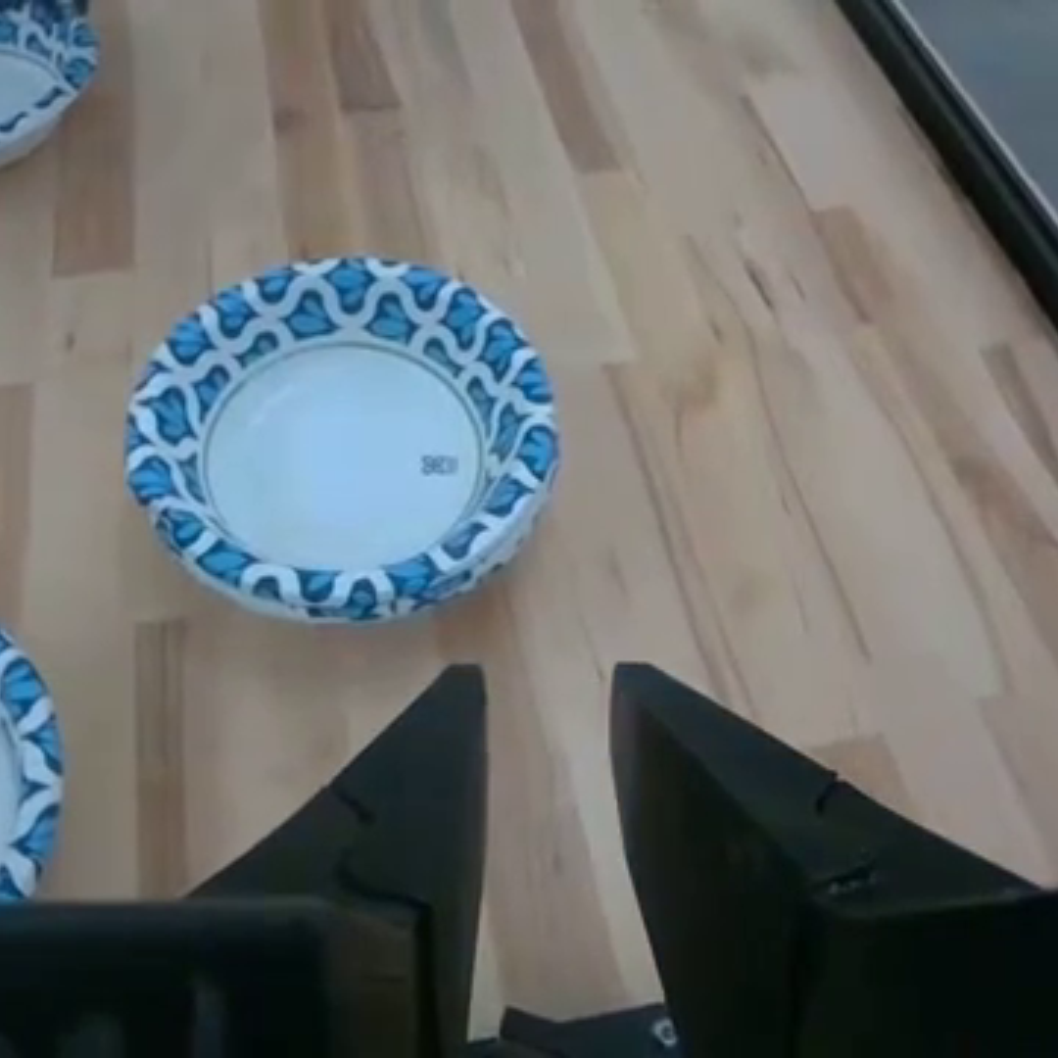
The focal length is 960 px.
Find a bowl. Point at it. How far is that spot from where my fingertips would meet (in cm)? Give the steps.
Where the fingertips would meet: pixel (547, 695), depth ≈ 10.9 cm
Bowl: pixel (339, 412), depth ≈ 46.2 cm
Forward = object depth - fingertip depth = 46.2 - 10.9 = 35.3 cm
Right of the fingertips ≈ -6.6 cm
Down from the fingertips ≈ -7.7 cm
Straight-line distance = sqrt(forward^2 + right^2 + down^2) = sqrt(35.3^2 + (-6.6)^2 + (-7.7)^2) = 36.7 cm
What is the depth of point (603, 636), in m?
0.42
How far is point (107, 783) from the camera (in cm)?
38.5
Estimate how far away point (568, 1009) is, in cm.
34.2
